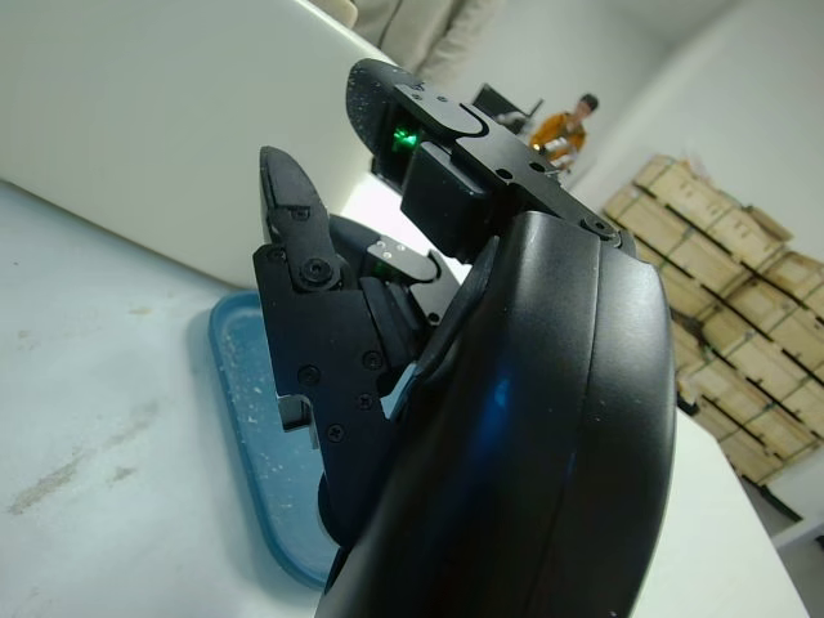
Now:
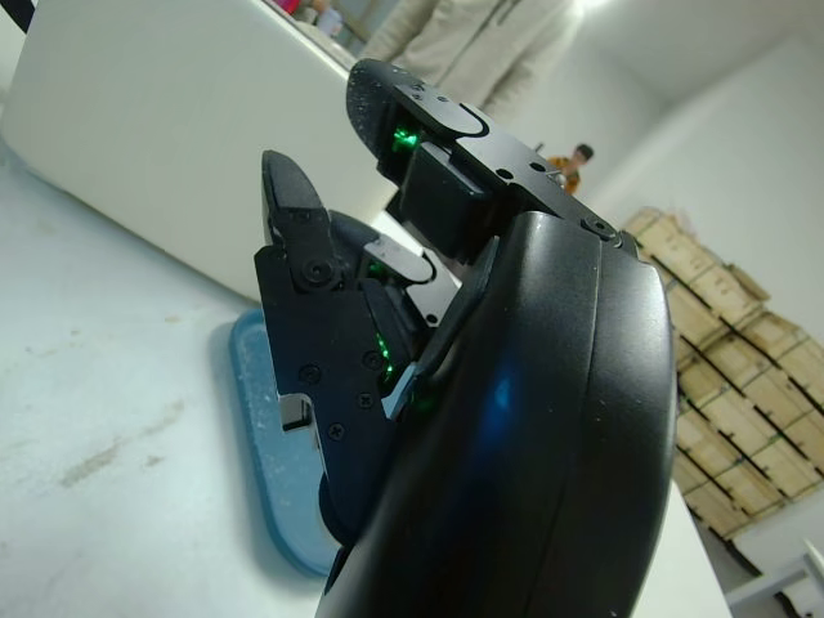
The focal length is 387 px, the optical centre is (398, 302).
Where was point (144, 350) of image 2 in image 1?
[107, 348]
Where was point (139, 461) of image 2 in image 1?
[105, 475]
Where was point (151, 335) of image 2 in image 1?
[114, 330]
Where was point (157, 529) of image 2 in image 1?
[131, 553]
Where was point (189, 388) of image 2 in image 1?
[163, 386]
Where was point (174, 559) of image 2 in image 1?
[153, 585]
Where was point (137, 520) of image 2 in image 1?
[105, 544]
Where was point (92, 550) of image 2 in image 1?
[52, 584]
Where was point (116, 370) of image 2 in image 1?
[73, 373]
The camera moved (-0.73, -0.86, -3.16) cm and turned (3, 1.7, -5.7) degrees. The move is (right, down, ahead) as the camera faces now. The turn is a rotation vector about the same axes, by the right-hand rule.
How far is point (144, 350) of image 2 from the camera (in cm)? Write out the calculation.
Same point in image 1: (107, 348)
Lens distortion: small
Without the rotation = (107, 348) rotated by (-3, -1.7, 5.7) degrees = (83, 339)
Parallax in x = 83 − 144 = -61 px
Pixels from centre = 83 − 398 = -315 px
Depth = (focal length × move right − pixels from centre × move ahead) / parallax = (387 × (-0.73) − (-315) × (-3.16)) / (-61) = (-282.51 − 995.4) / (-61) = -1277.91 / (-61) = 20.9 cm
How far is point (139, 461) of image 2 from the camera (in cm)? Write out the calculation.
Same point in image 1: (105, 475)
Lens distortion: small
Without the rotation = (105, 475) rotated by (-3, -1.7, 5.7) degrees = (62, 472)
Parallax in x = 62 − 139 = -77 px
Pixels from centre = 62 − 398 = -336 px
Depth = (focal length × move right − pixels from centre × move ahead) / parallax = (387 × (-0.73) − (-336) × (-3.16)) / (-77) = (-282.51 − 1061.76) / (-77) = -1344.27 / (-77) = 17.5 cm
